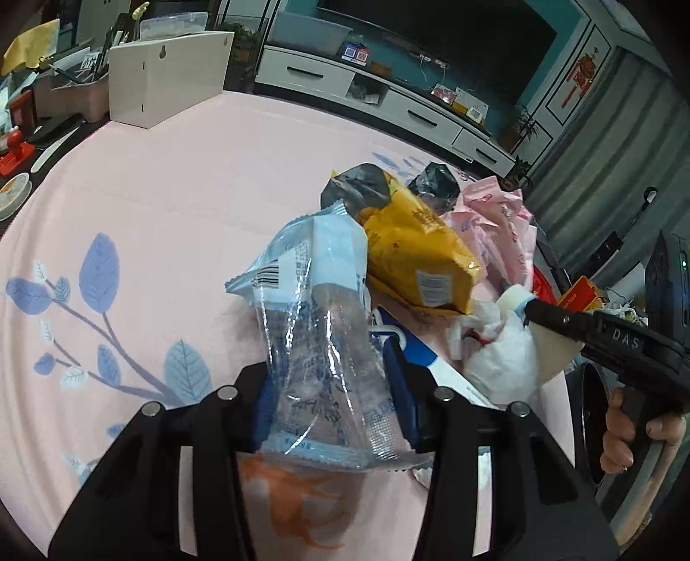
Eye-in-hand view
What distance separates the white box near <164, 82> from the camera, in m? 0.205 metres
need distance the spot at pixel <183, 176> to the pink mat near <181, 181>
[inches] 0.4 inches
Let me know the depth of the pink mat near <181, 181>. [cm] 20.4 centimetres
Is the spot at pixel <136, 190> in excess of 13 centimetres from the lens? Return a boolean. True
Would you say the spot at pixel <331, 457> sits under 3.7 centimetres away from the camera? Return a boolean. False
